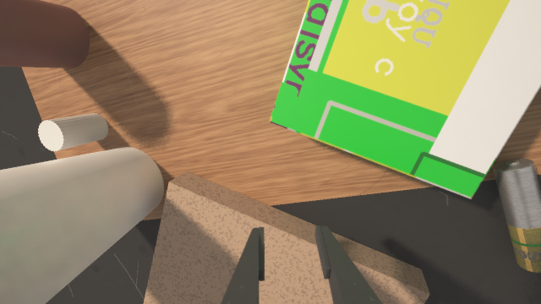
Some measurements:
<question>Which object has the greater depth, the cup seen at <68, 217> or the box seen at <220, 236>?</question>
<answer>box</answer>
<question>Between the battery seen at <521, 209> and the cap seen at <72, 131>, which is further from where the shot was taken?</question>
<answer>cap</answer>
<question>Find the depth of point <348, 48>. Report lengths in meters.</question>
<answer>0.113</answer>
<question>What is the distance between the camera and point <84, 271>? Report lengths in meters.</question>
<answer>0.229</answer>
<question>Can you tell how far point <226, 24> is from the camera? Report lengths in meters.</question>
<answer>0.153</answer>
